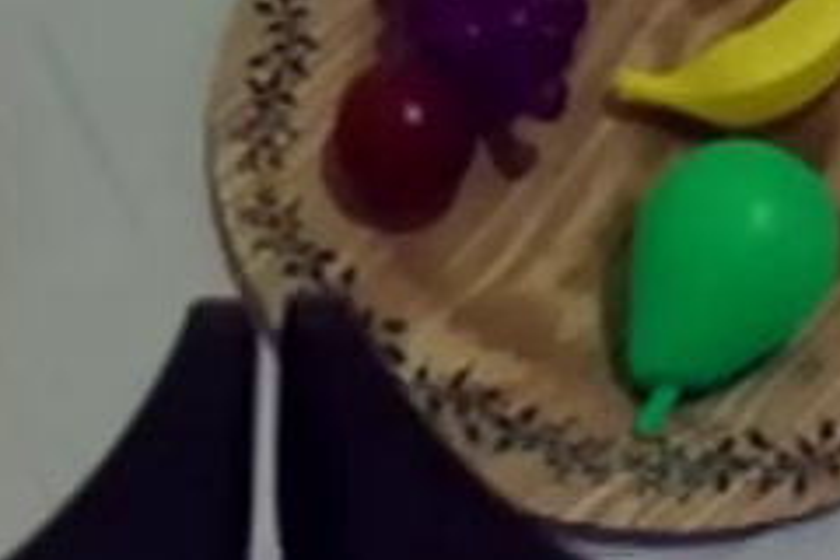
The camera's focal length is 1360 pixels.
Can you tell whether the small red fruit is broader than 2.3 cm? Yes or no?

Yes.

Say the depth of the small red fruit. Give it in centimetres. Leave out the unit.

45.4

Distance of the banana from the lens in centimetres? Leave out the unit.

45.9

